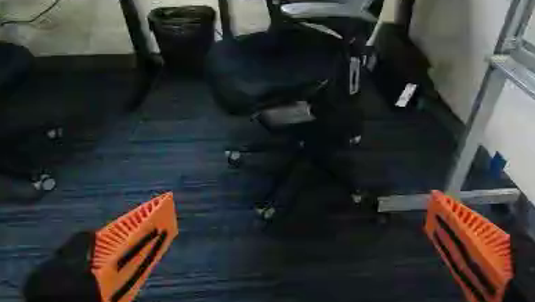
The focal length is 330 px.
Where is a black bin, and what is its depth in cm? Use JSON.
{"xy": [183, 29], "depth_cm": 192.6}
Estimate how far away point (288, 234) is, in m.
1.193
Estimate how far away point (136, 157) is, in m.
1.522
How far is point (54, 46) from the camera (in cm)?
217.2
